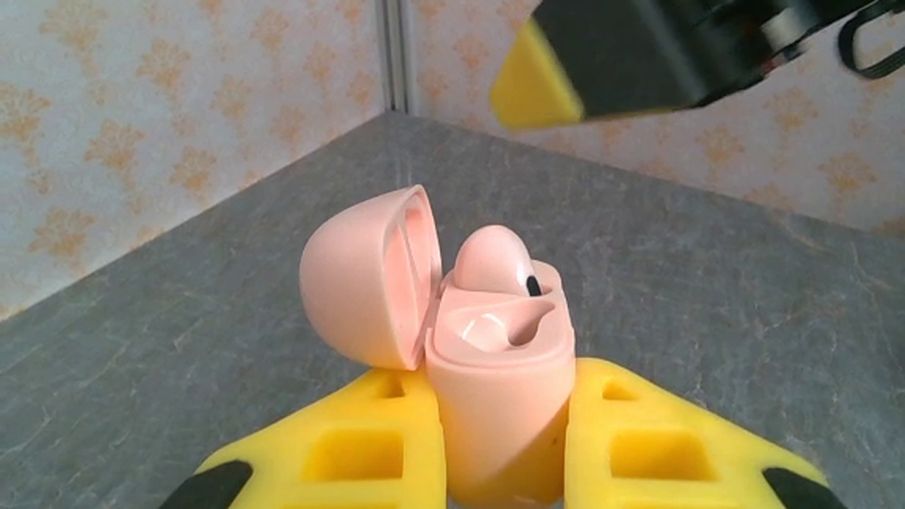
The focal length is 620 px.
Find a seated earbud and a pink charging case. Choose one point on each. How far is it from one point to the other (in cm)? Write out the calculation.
Seated earbud: at (492, 263), depth ≈ 9.7 cm
Pink charging case: at (489, 331), depth ≈ 8.8 cm
Difference across the image ≈ 0.8 cm
Depth difference = 9.7 − 8.8 = 0.9 cm
Total distance = √(difference across the image² + depth difference²) = √(0.8² + 0.9²) = 1.2 cm
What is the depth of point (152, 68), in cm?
62.6
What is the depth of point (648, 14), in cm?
17.8
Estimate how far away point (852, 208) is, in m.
0.706
